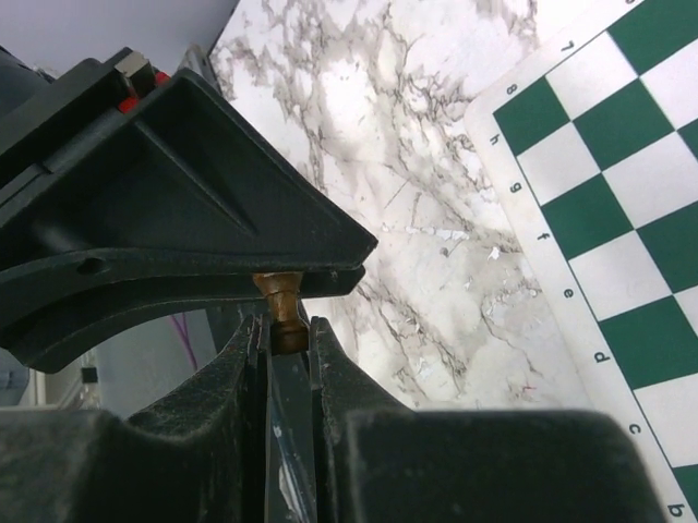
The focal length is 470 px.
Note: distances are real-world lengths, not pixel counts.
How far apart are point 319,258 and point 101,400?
2.598ft

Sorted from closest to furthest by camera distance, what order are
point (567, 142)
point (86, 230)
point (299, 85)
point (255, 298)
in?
point (86, 230) < point (255, 298) < point (567, 142) < point (299, 85)

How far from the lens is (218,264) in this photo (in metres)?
0.135

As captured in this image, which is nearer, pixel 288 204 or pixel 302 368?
pixel 288 204

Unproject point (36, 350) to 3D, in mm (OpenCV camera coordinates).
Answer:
(-104, 30, 149)

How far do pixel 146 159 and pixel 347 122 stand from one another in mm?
305

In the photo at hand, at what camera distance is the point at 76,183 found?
128 millimetres

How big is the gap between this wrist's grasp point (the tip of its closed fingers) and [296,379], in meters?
0.297

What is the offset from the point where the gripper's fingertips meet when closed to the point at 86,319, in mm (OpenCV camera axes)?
(-71, 0, 5)

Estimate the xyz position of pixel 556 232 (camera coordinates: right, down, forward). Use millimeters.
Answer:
(120, -17, 286)

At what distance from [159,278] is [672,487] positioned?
0.252m

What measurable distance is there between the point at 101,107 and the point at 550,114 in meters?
0.256

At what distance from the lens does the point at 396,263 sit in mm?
368

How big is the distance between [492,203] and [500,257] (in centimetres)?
3.7

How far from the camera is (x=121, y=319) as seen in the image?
0.160m

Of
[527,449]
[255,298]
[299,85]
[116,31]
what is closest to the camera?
[527,449]

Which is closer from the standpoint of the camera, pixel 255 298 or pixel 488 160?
pixel 255 298

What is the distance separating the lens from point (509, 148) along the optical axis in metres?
0.313

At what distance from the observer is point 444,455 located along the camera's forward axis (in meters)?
0.032

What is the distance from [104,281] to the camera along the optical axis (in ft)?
0.435

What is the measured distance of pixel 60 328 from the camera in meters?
0.151

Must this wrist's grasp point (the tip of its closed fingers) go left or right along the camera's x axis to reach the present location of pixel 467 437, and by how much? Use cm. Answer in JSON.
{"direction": "right", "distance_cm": 2.6}

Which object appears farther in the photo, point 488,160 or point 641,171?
point 488,160

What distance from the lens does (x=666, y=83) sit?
0.256 metres

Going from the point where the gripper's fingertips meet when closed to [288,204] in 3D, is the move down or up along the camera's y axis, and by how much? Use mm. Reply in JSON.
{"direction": "up", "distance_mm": 37}

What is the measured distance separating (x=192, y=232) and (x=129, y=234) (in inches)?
0.72

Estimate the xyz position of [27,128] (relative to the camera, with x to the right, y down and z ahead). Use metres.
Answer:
(-0.090, -0.037, 0.124)
